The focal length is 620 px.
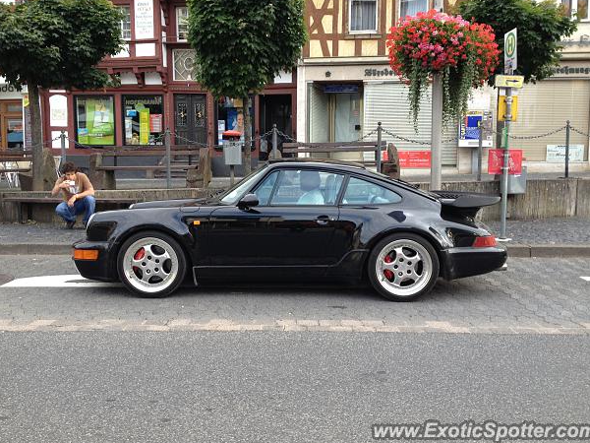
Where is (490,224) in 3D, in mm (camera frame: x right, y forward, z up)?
(3489, 11047, -62)

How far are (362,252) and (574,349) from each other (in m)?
2.17

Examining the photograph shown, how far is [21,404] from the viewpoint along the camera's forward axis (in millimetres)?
3783

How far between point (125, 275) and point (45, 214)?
19.2 ft

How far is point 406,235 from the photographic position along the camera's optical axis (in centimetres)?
622

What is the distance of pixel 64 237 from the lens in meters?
9.95

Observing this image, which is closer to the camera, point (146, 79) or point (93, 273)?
point (93, 273)

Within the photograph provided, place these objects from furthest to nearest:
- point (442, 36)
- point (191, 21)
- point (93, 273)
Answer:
point (191, 21), point (442, 36), point (93, 273)

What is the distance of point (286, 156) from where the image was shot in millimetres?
13844

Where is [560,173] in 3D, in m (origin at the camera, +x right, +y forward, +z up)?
(8.09, 18.80, 1.45)

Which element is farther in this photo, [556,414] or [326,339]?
[326,339]

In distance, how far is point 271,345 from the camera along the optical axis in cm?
493

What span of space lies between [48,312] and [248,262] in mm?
1991

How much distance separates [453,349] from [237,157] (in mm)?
8021

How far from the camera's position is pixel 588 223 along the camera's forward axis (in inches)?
436

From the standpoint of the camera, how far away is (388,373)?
14.1 ft

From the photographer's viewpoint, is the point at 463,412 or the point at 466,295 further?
the point at 466,295

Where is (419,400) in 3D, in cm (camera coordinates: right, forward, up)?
(78, 386, -112)

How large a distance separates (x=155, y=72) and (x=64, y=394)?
64.0ft

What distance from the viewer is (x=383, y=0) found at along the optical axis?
67.6 feet

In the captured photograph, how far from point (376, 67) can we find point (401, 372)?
57.8 feet

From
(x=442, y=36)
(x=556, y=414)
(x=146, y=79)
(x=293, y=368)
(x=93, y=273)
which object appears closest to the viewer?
(x=556, y=414)

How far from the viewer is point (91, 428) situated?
11.3ft
